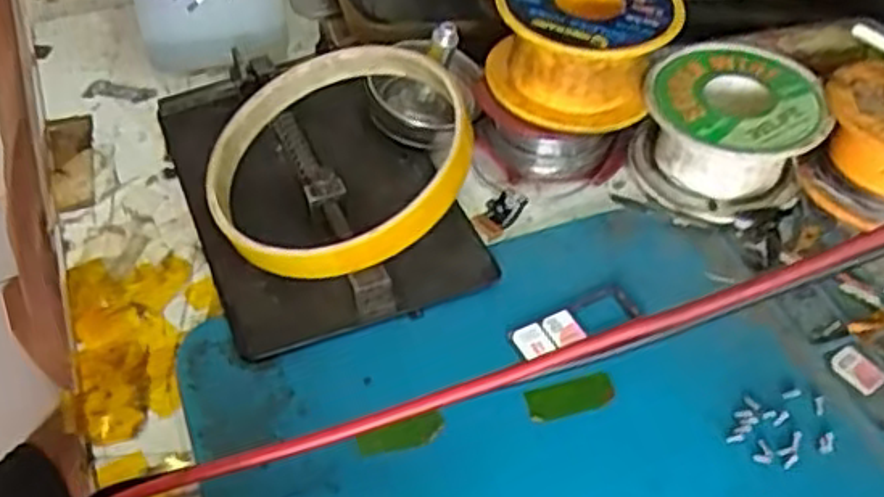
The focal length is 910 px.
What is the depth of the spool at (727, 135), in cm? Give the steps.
Opposite edges: (647, 115), (832, 115)
Actual size: about 5.8 cm
Apparent size = 832 - 647 = 185 px
Distance from the camera = focal length * actual size / apparent size = 910 * 5.8 / 185 = 28.5 cm
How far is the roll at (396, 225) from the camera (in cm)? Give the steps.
Opposite edges: (208, 161), (470, 161)
Actual size: about 8.0 cm
Apparent size = 470 - 208 = 262 px
Distance from the camera = focal length * actual size / apparent size = 910 * 8.0 / 262 = 27.8 cm
